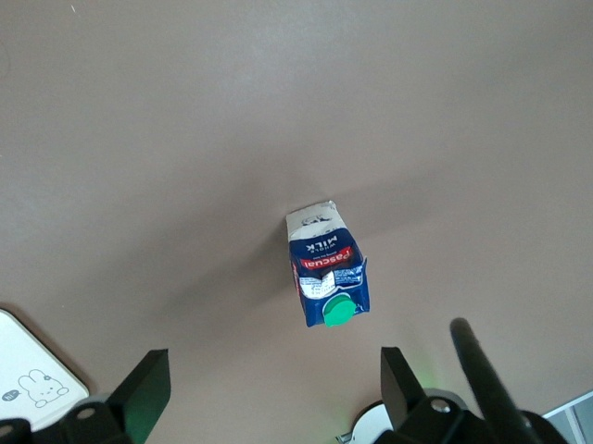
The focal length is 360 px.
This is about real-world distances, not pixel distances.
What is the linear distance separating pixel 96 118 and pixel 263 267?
0.982 ft

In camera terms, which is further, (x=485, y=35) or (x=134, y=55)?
(x=485, y=35)

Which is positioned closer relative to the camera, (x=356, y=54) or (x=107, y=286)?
(x=356, y=54)

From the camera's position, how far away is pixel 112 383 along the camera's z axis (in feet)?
1.893

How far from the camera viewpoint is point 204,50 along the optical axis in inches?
17.25

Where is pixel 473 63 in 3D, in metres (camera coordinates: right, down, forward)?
(0.237, -0.218, 0.484)

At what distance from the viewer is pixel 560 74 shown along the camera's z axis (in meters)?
0.503

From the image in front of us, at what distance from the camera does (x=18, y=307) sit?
515mm

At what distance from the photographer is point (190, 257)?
0.524 m

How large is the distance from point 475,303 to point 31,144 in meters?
0.708

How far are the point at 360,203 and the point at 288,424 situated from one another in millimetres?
430

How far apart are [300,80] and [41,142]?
0.339 meters

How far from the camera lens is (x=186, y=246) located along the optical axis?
518 mm

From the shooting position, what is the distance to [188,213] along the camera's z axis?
1.648ft

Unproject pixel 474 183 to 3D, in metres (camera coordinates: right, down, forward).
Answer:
(0.268, -0.061, 0.542)

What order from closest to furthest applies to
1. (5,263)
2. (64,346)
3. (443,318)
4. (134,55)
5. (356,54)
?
(134,55)
(356,54)
(5,263)
(64,346)
(443,318)

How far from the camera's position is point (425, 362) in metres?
0.645

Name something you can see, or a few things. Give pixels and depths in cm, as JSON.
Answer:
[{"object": "milk", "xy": [325, 268], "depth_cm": 35.1}]
